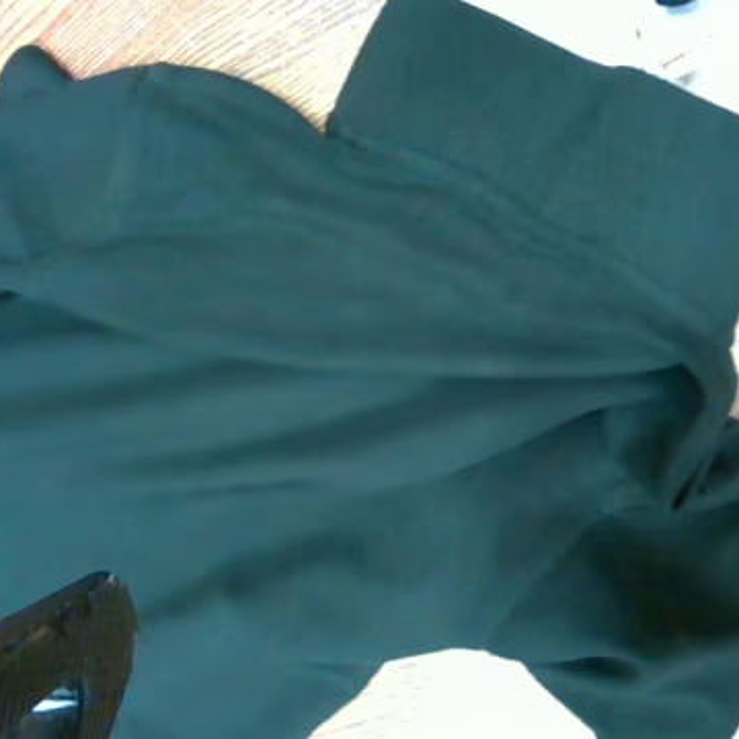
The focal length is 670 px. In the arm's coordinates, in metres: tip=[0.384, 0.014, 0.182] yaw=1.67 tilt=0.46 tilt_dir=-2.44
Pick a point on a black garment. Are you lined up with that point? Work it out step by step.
Black garment: pixel (300, 372)
Where the gripper would land: (571, 428)
Offset right in the image ≈ -0.117 m
Offset up in the image ≈ 0.022 m
Image right, in the arm's axes = (cos(yaw), sin(yaw)) = (cos(1.67), sin(1.67)) = (-0.099, 0.995)
Image up, in the arm's axes = (-sin(yaw), cos(yaw)) = (-0.995, -0.099)
Move = offset right * image right + offset up * image up = -0.117 * (-0.099, 0.995) + 0.022 * (-0.995, -0.099) = (-0.010, -0.119) m
Target = tip + move = (0.384, 0.014) + (-0.010, -0.119) = (0.374, -0.105) m
Length of the move = sqrt((-0.010)^2 + (-0.119)^2) = 0.119 m
Lined up (within 0.02 m)? 0.119 >= 0.02, so no
